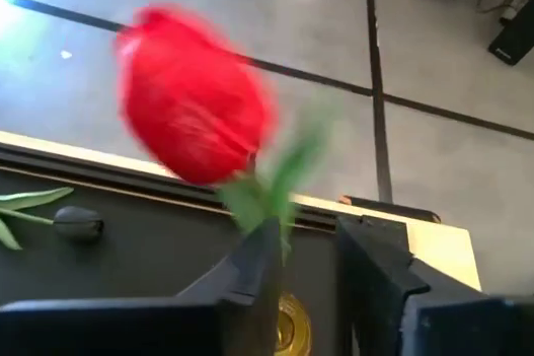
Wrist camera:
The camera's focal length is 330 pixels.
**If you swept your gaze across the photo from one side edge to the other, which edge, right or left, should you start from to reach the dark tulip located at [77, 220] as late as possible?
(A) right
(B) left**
(A)

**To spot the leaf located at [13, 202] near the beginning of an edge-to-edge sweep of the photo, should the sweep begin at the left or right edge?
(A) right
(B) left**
(B)

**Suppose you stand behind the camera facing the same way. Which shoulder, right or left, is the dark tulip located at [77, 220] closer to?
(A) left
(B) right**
(A)

